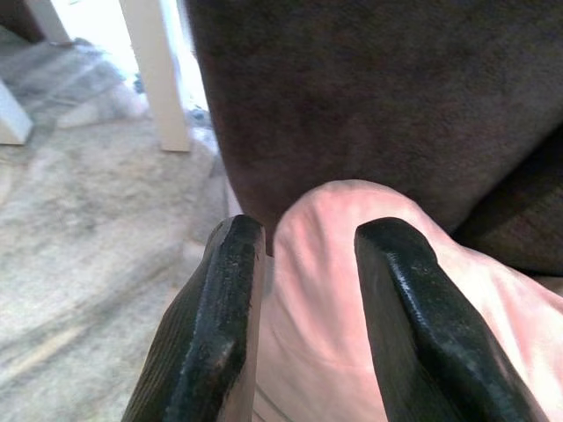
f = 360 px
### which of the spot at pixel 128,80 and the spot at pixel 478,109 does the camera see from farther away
The spot at pixel 128,80

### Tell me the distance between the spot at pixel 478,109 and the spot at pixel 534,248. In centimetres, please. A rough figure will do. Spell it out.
Twelve centimetres

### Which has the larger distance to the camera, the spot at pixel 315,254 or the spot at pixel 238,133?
The spot at pixel 238,133

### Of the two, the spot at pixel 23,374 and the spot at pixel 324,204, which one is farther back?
The spot at pixel 23,374

